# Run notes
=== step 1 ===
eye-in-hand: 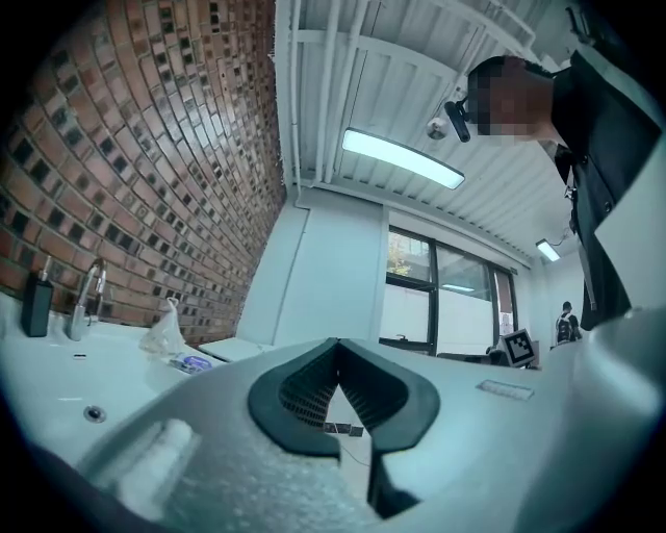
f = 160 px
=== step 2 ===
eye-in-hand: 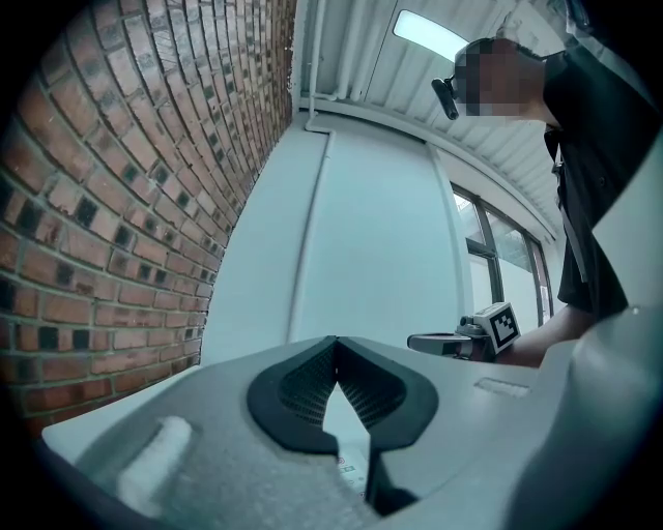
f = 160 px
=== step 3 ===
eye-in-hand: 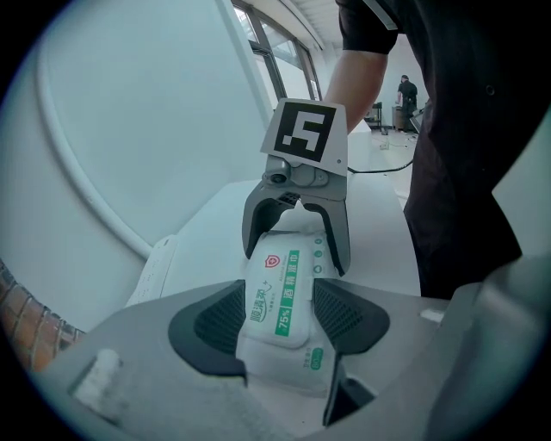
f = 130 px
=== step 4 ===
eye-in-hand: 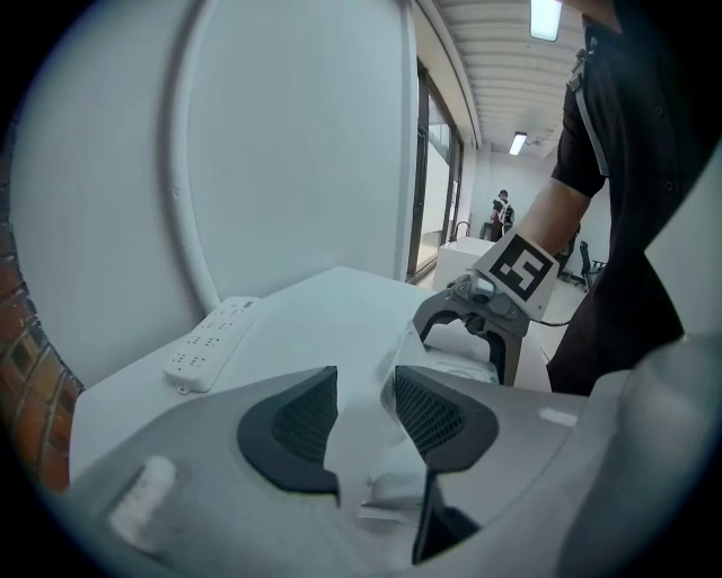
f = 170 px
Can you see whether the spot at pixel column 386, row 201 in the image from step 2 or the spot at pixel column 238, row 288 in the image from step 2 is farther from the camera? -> The spot at pixel column 386, row 201 in the image from step 2 is further away.
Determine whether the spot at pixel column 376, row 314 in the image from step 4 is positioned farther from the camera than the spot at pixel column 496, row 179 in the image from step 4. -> no
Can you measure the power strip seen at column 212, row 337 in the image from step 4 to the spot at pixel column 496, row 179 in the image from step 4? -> Roughly 4.93 m.
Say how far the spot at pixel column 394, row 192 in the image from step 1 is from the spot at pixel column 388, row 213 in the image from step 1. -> Around 0.38 m.
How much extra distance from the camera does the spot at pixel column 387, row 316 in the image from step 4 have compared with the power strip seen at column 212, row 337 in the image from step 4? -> by 0.13 m
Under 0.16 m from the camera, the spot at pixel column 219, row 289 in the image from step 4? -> no
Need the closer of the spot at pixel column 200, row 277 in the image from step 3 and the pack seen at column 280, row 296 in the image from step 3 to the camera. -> The pack seen at column 280, row 296 in the image from step 3 is closer to the camera.
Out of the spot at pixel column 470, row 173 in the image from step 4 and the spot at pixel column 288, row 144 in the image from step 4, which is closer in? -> The spot at pixel column 288, row 144 in the image from step 4.
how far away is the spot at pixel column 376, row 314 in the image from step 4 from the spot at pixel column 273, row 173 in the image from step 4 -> Around 0.41 m.
